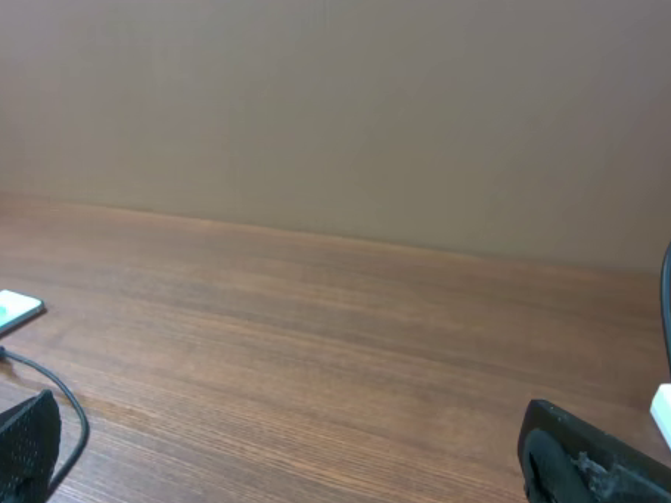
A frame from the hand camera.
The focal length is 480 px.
More than 20 cm between the camera and the spot at x=496, y=416?
=> yes
When you look at this photo, can you tell me which of the two, the spot at x=264, y=269 or the spot at x=335, y=210, is positioned farther away from the camera that took it?
=> That's the spot at x=335, y=210.
What's the range from the camera to the spot at x=207, y=154?
=> About 67.2 cm from the camera.
